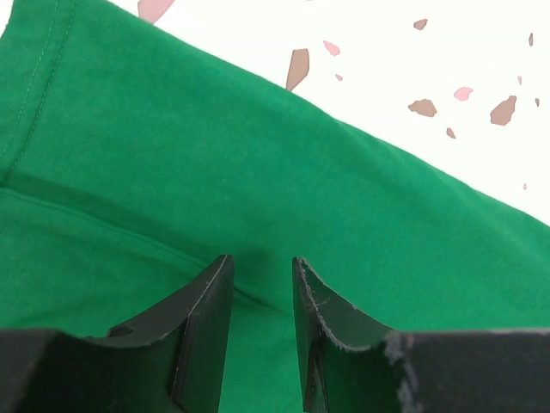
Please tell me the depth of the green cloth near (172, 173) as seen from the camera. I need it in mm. About 159 mm.
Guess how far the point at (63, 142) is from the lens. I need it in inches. About 5.8 in.
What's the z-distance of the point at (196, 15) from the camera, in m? About 0.162 m.
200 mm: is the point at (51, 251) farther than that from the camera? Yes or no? No.
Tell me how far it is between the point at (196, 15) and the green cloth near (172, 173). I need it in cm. About 7.8 cm.
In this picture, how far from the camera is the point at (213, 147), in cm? About 16.2 cm.
